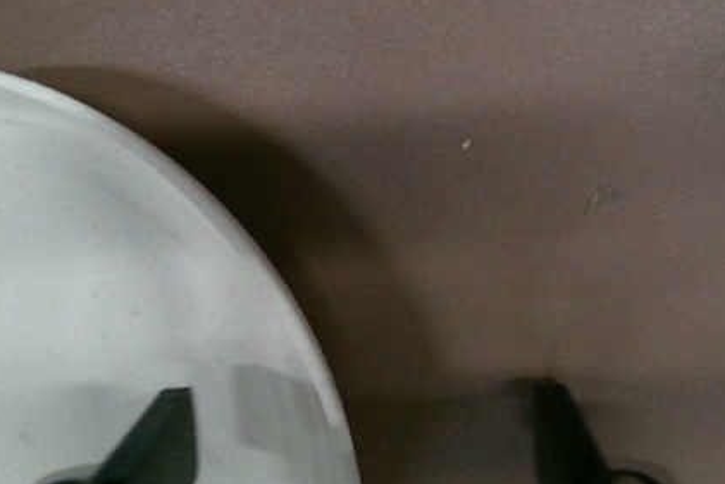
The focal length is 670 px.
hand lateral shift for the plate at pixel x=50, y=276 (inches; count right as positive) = -3
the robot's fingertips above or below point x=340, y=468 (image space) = above
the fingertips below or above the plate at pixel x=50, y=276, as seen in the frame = below
